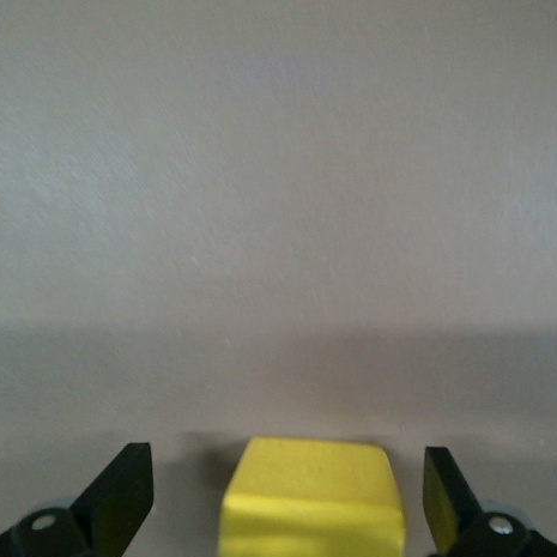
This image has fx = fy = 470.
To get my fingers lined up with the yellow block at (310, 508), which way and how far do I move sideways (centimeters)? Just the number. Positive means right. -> 0.7
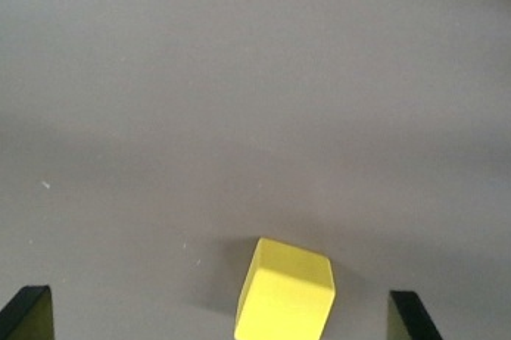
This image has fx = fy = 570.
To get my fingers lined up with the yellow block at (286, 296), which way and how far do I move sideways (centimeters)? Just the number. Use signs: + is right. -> 2.6
